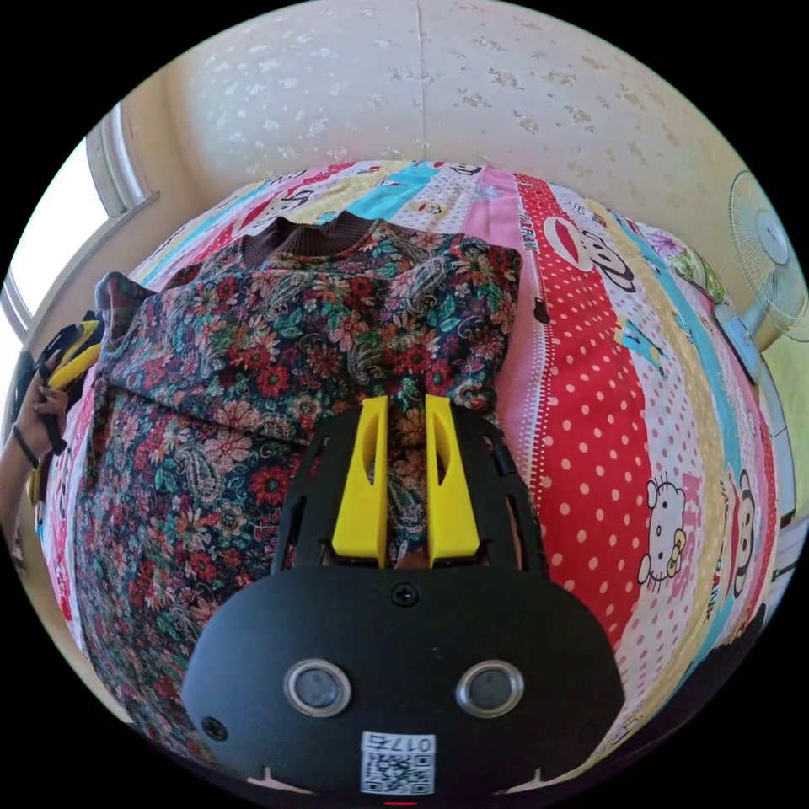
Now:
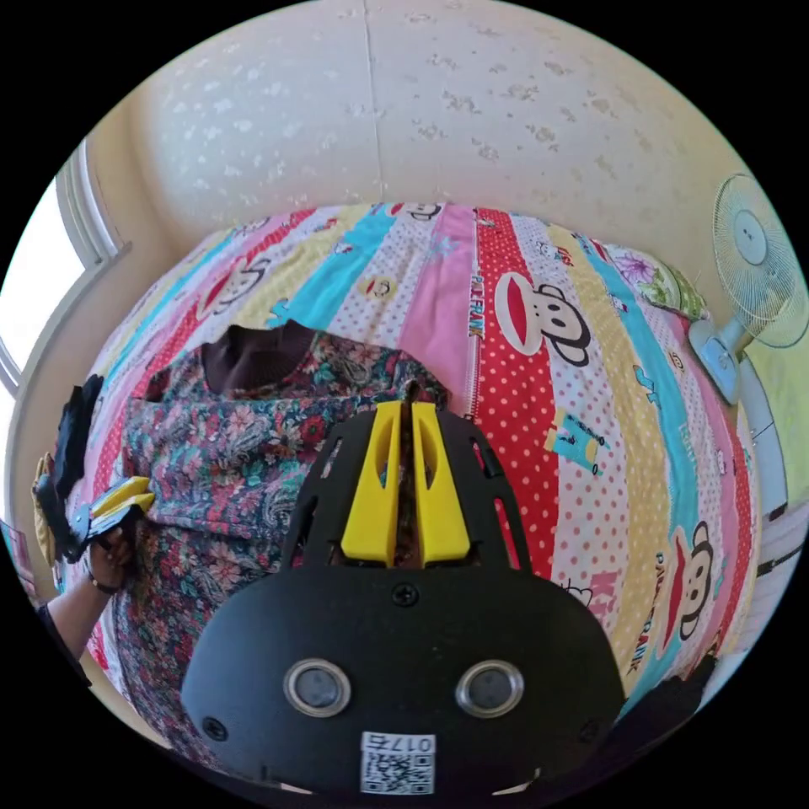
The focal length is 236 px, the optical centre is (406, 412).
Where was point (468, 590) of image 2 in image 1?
on the gripper
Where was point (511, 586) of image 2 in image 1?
on the gripper
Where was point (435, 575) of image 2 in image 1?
on the gripper
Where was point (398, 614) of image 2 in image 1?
on the gripper
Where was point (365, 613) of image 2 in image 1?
on the gripper
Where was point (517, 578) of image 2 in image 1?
on the gripper
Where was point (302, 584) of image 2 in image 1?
on the gripper
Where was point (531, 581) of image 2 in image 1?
on the gripper
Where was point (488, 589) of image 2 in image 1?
on the gripper
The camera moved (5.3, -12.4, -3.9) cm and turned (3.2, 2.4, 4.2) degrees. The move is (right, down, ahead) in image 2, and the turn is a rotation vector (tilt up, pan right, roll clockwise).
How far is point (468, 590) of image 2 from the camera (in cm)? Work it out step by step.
Match in image 1: it moves with the camera, so can't triangulate
Depth ≈ 4.5 cm
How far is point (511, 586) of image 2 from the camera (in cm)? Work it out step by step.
Match in image 1: it moves with the camera, so can't triangulate
Depth ≈ 4.5 cm
